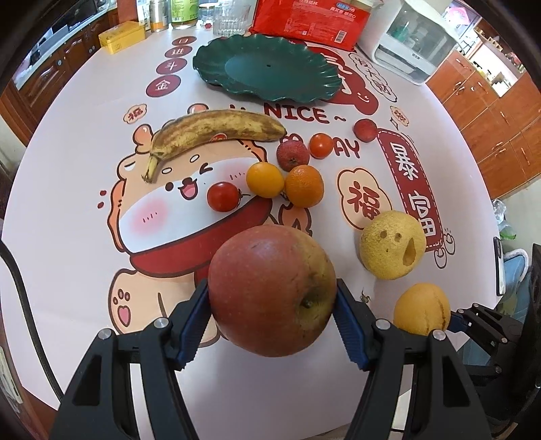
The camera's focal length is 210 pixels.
| distance camera to the spotted banana at pixel <216, 130> | 18.6 cm |
| depth at the big red apple at pixel <270, 289> | 7.7 cm |
| camera-to-empty green plate at pixel <270, 69> distance | 26.5 cm |
